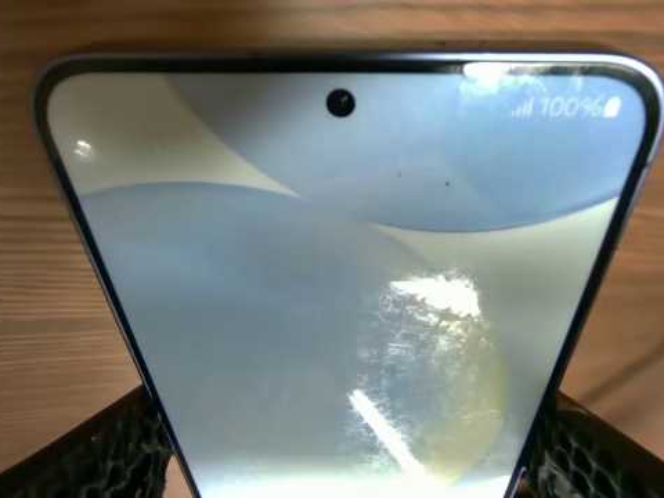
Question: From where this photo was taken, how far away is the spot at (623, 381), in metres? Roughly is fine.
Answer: Around 0.41 m.

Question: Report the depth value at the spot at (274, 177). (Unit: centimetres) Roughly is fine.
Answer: Around 7 cm.

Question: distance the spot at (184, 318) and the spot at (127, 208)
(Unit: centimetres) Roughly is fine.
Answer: Around 2 cm.

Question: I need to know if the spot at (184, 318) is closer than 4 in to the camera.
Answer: Yes.

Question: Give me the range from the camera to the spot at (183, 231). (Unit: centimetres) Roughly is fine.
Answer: Around 7 cm.

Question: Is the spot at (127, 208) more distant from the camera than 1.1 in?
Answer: Yes.

